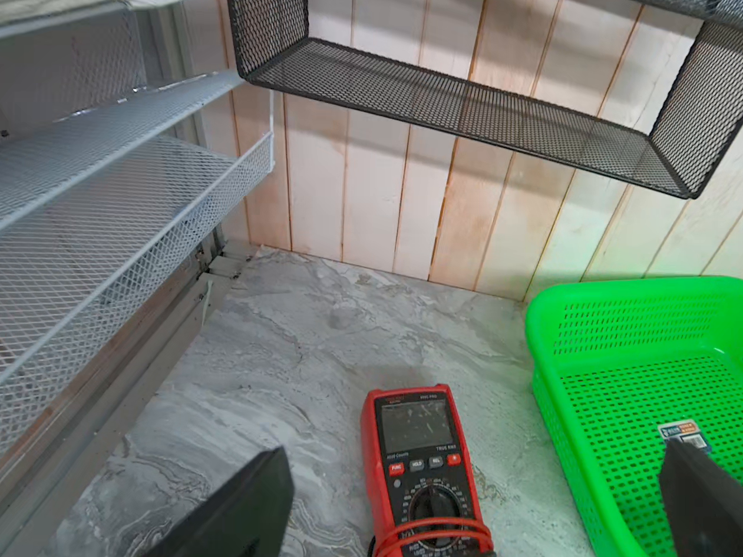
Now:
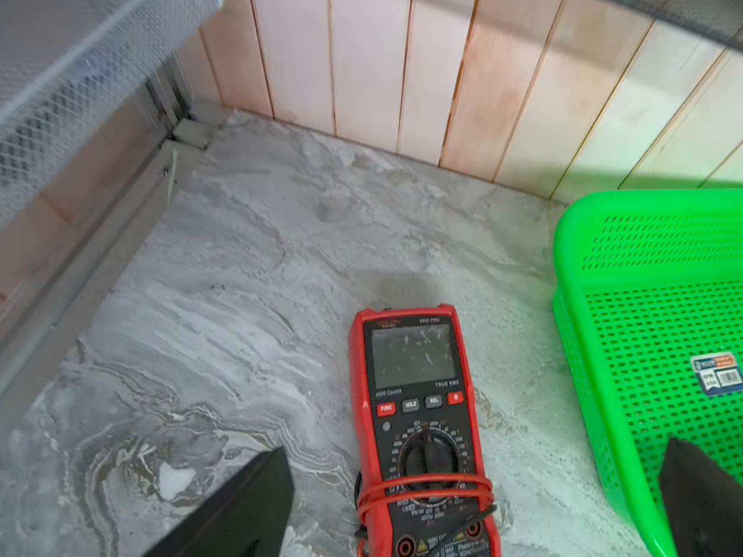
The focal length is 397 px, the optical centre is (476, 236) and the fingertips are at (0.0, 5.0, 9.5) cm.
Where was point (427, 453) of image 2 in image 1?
[433, 506]
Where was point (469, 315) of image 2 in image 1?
[461, 399]
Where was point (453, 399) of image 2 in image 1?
[452, 460]
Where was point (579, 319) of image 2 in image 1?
[555, 393]
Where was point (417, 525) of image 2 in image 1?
out of view
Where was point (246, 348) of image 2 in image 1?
[269, 437]
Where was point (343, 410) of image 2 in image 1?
[354, 489]
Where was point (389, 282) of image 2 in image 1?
[391, 376]
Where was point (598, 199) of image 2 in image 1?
[556, 291]
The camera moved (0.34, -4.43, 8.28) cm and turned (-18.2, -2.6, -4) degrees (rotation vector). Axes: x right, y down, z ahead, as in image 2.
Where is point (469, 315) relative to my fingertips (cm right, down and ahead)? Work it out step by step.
Match in image 1: (461, 399)
Lens distortion: small, but non-square pixels can throw off triangulation
Estimated depth ≈ 35.4 cm
Right of the camera ≈ -0.6 cm
Down from the camera ≈ 6.6 cm
From the fingertips = (right, down, depth) − fingertips = (-0.6, 6.6, 35.4) − (0.0, 5.0, 9.5) = (-0.6, 1.6, 25.9) cm
Between the fingers? no
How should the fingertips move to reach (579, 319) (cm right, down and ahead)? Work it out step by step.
Match in image 1: (555, 393)
Lens distortion: small, but non-square pixels can throw off triangulation
Estimated depth ≈ 26.7 cm
Right of the camera ≈ 7.0 cm
Down from the camera ≈ 5.2 cm
From the fingertips = (right, down, depth) − fingertips = (7.0, 5.2, 26.7) − (0.0, 5.0, 9.5) = (7.0, 0.2, 17.2) cm
Between the fingers? no
